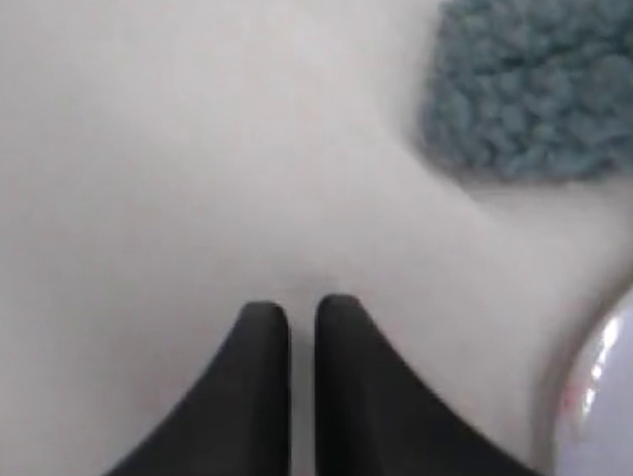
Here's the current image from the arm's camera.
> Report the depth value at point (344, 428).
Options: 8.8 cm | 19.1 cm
8.8 cm
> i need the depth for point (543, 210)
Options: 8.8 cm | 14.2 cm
14.2 cm
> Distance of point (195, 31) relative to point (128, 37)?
1.2 cm.
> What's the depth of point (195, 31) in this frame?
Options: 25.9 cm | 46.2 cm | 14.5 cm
14.5 cm
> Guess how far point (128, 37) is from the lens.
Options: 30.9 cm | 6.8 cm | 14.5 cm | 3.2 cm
14.5 cm
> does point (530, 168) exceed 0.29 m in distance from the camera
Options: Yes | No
No
